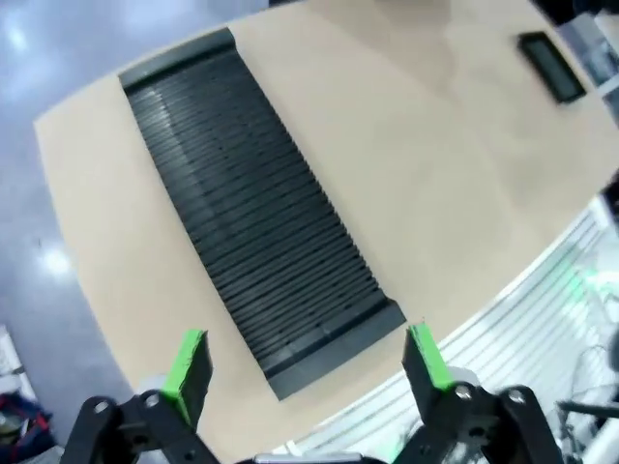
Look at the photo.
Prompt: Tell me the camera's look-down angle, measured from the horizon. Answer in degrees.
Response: 75 deg

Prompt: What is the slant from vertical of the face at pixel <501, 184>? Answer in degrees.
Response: 90 deg

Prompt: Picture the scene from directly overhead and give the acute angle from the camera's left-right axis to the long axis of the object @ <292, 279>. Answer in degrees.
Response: 60 deg

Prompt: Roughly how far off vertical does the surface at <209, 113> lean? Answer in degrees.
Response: 89 deg

